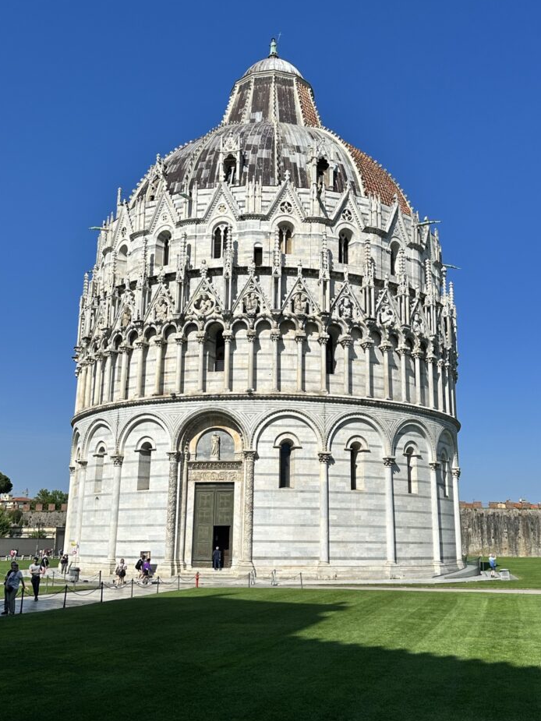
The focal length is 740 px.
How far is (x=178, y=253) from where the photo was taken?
46.0 m

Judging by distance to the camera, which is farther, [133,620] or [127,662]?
[133,620]

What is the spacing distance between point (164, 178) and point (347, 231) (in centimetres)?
1303

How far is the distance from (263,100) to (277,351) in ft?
82.4

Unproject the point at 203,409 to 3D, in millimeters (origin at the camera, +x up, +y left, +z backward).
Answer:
(-2811, 3859, -42271)

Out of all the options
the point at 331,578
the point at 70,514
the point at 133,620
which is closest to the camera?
the point at 133,620

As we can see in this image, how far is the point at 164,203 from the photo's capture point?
48.6m

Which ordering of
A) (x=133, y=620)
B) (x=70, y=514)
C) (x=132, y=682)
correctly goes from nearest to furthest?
(x=132, y=682) < (x=133, y=620) < (x=70, y=514)

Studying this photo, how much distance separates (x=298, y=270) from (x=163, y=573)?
19187 millimetres

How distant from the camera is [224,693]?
41.4 feet

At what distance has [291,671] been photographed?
1450 cm

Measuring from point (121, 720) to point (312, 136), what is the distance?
4725cm

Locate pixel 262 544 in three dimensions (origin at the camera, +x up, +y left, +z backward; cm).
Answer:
(-1007, 45, -4035)

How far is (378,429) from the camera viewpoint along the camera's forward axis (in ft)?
143

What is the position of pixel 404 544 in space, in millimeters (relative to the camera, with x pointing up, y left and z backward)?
(-10768, -7874, -43005)

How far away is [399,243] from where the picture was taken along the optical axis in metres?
49.6

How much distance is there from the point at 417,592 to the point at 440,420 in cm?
1753

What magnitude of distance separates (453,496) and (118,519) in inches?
860

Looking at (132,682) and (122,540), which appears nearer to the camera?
(132,682)

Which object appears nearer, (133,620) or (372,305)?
(133,620)

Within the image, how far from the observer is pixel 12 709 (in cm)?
1150

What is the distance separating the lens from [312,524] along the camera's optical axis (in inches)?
1608

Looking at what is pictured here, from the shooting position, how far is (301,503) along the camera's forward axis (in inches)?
1616
